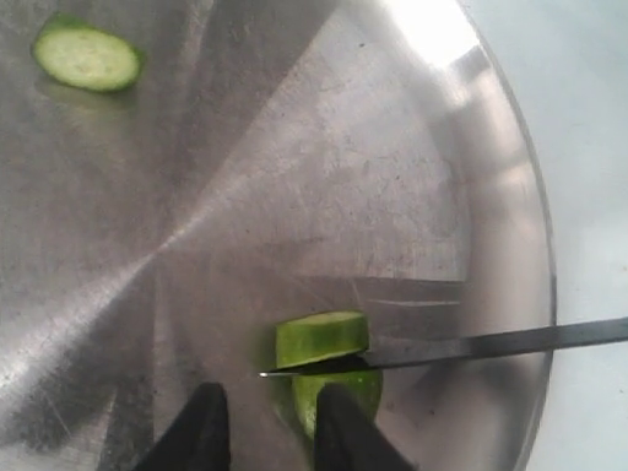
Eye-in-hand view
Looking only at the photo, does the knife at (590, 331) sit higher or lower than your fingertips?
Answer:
Higher.
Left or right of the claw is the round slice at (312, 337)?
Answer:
Right.
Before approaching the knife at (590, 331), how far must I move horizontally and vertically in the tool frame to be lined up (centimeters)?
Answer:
10.9 cm right, then 2.2 cm down.
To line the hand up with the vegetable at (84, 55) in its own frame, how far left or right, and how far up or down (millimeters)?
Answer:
49 mm left, then 68 mm up.
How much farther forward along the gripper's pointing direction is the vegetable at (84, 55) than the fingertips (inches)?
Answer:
~2.6 in.
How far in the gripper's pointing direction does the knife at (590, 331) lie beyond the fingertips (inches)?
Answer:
~3.4 in.
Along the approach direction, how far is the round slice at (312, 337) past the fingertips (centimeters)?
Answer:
~4.0 cm.
